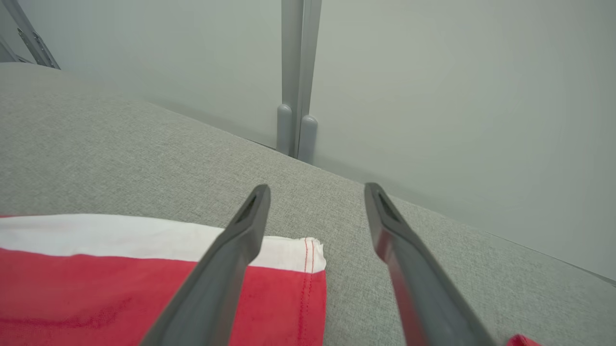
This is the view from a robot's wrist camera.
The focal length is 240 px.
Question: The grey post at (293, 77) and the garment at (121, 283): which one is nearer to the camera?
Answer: garment

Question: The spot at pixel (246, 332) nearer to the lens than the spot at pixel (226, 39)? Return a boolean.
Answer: true

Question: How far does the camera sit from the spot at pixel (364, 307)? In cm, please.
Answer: 18.3

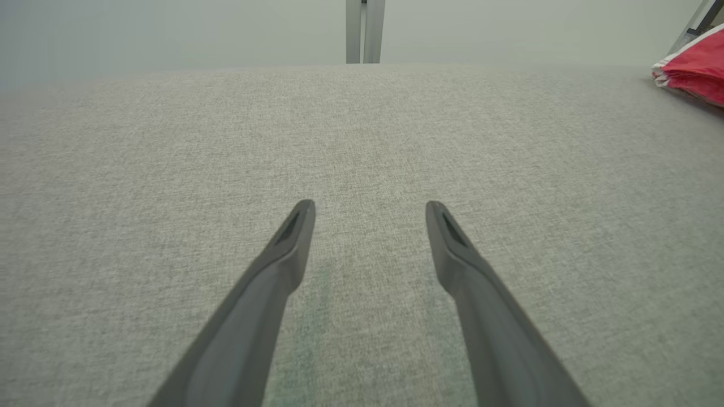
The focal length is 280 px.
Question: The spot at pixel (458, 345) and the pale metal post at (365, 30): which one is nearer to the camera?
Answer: spot at pixel (458, 345)

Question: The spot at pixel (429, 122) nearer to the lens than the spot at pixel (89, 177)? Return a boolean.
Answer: false

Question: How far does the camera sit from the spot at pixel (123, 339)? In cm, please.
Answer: 10.3

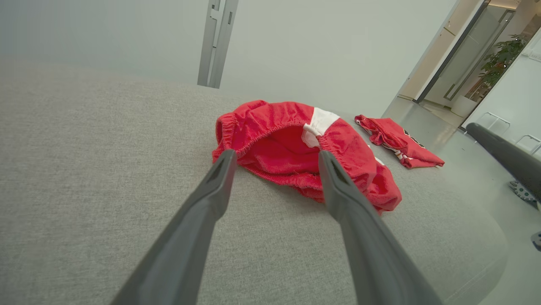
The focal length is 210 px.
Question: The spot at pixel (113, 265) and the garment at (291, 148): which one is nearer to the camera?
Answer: spot at pixel (113, 265)

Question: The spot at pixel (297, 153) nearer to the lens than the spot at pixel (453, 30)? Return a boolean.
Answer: true

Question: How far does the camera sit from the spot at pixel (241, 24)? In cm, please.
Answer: 66.9

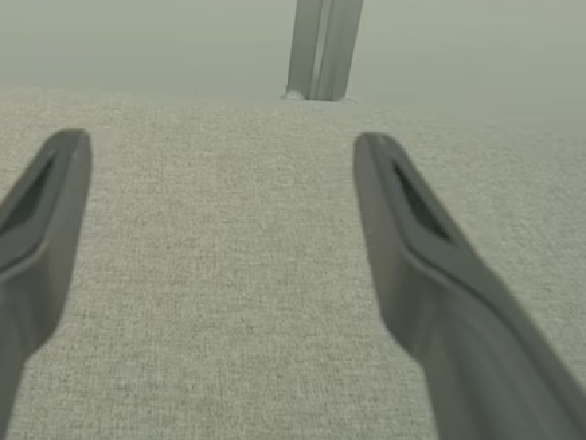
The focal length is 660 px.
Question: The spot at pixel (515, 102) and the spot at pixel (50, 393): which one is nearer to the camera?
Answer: spot at pixel (50, 393)

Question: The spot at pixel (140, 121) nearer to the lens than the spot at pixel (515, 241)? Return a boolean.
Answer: false

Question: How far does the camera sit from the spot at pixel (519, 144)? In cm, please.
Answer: 49.9

